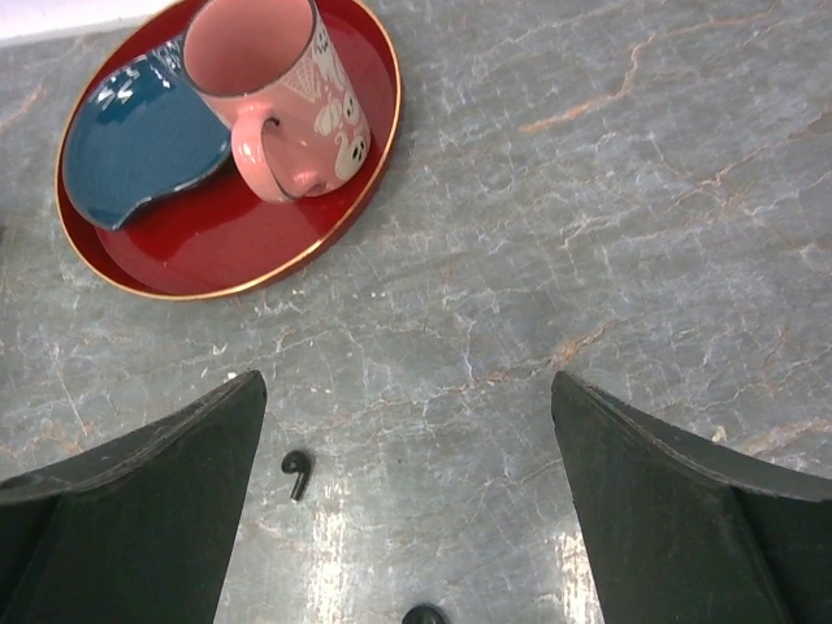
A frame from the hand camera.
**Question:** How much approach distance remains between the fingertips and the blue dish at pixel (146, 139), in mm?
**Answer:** Approximately 304 millimeters.

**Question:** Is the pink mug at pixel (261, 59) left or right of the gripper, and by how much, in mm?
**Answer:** Left by 93 millimeters.

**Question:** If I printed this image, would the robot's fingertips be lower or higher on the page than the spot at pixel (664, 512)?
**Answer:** Higher.

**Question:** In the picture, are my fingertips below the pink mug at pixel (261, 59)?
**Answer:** Yes.

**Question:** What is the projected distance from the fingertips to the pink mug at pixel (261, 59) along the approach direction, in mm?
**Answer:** Approximately 250 millimeters.

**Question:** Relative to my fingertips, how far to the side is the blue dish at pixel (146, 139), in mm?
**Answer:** Left by 219 millimeters.

